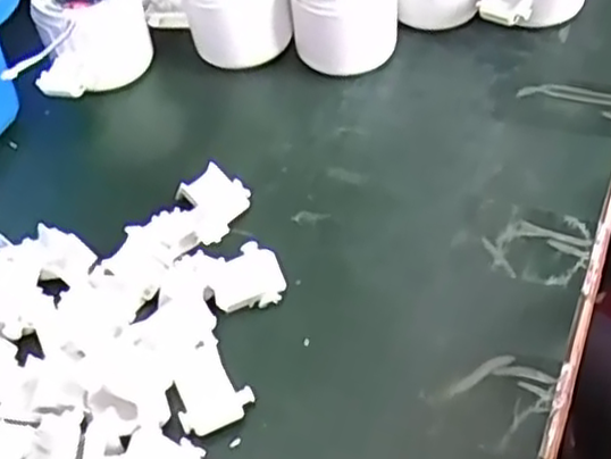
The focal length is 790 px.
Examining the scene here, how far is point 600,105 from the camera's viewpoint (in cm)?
42.2

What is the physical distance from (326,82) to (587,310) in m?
0.200

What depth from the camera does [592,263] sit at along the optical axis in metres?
0.350

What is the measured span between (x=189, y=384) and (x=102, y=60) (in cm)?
21.2

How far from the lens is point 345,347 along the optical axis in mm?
332

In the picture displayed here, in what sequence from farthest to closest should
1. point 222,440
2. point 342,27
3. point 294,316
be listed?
point 342,27 → point 294,316 → point 222,440

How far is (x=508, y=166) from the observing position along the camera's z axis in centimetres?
39.4

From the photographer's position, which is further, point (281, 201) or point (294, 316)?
point (281, 201)

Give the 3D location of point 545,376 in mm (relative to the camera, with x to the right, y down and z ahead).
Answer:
(96, 59, 313)

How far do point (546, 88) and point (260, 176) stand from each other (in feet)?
0.535

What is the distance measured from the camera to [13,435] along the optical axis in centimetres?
30.9

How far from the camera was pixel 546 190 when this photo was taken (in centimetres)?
37.8

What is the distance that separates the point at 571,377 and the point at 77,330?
204 mm

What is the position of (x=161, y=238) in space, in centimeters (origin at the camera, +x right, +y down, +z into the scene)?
(-6.5, 0.4, 36.1)

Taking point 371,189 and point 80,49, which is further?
point 80,49

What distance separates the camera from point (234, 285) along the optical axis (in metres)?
0.348

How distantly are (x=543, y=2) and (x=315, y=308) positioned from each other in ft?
0.783

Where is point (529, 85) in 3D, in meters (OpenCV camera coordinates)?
(0.122, -0.078, 0.432)

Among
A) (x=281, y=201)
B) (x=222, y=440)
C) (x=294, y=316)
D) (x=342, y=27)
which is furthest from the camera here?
(x=342, y=27)

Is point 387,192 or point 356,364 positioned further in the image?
point 387,192

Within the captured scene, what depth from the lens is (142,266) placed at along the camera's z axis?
0.356 metres

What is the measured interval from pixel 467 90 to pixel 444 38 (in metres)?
0.054

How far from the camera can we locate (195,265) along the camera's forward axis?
0.357 meters
